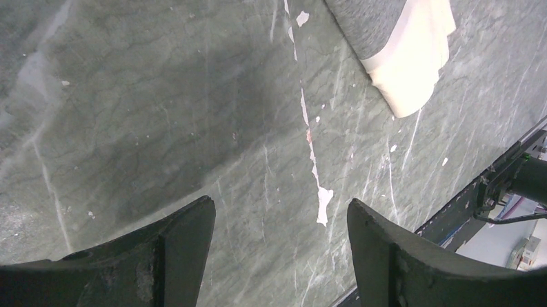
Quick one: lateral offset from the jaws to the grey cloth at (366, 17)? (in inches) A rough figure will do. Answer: Right 2 in
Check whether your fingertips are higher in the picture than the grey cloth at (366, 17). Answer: No
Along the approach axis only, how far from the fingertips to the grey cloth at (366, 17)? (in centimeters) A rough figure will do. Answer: ~9 cm
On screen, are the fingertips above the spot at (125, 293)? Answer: Yes
